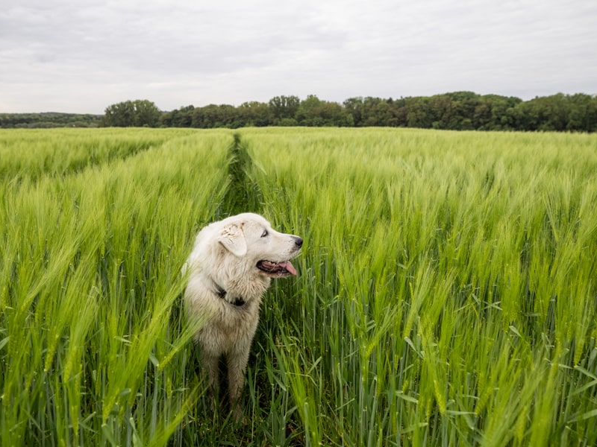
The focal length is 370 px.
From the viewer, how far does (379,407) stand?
4.11 feet

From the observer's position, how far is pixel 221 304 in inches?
65.6

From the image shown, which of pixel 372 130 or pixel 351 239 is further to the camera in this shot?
pixel 372 130

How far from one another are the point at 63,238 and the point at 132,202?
76 cm

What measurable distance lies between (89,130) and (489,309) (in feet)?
91.4

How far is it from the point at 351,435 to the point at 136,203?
5.73 feet

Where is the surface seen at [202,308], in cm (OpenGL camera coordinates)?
(-42, -37, -159)

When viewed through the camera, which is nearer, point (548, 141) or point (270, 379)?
point (270, 379)

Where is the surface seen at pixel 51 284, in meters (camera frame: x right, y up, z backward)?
(-0.77, -0.19, -1.08)

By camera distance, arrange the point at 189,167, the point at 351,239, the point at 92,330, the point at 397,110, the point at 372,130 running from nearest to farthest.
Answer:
the point at 92,330
the point at 351,239
the point at 189,167
the point at 372,130
the point at 397,110

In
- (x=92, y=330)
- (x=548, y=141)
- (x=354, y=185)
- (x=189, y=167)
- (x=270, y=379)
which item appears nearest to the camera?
(x=92, y=330)

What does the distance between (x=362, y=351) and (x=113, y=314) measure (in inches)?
27.7

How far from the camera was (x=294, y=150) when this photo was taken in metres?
6.36

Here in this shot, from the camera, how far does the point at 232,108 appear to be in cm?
6421

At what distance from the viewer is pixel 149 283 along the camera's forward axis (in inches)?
64.6

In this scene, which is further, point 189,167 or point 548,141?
point 548,141

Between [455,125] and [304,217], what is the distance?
57.9 metres

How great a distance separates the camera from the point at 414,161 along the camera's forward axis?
4.88 meters

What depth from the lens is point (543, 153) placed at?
19.8 ft

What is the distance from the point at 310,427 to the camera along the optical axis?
1.01 meters

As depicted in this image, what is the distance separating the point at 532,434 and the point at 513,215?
1.72m

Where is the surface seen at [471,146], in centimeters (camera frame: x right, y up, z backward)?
(359, 164, -837)

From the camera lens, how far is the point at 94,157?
6.70 metres
